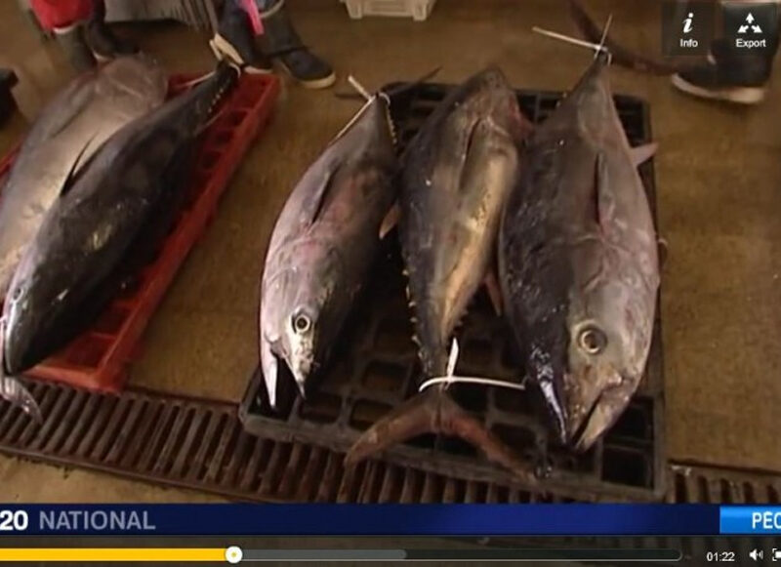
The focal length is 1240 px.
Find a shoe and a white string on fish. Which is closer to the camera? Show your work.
Shoe: at (729, 75), depth ≈ 367.3 cm
White string on fish: at (468, 379), depth ≈ 285.2 cm
Compare the depths: 285.2 < 367.3
Closer to the camera: white string on fish
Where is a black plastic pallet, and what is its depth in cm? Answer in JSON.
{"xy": [482, 353], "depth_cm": 306.5}
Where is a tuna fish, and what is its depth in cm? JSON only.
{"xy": [452, 244], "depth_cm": 295.7}
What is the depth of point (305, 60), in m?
4.03
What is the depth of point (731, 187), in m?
3.48
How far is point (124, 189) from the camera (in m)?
3.27
